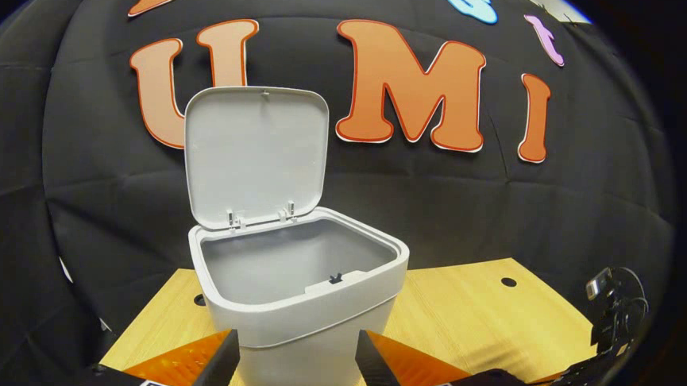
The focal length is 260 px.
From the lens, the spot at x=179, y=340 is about 365 millimetres away.
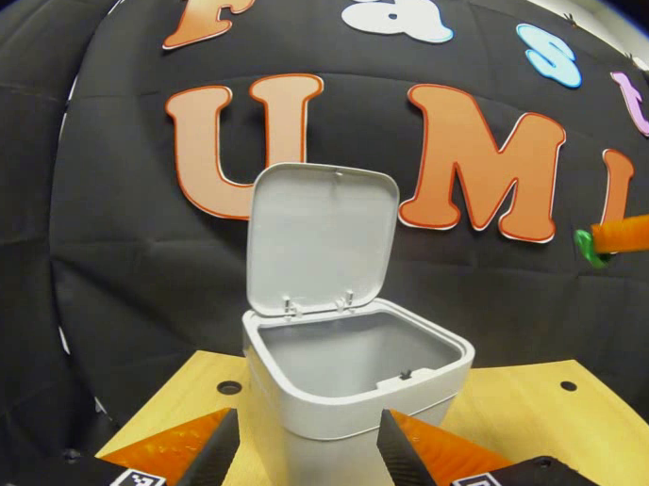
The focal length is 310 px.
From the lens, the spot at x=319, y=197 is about 373 millimetres away.
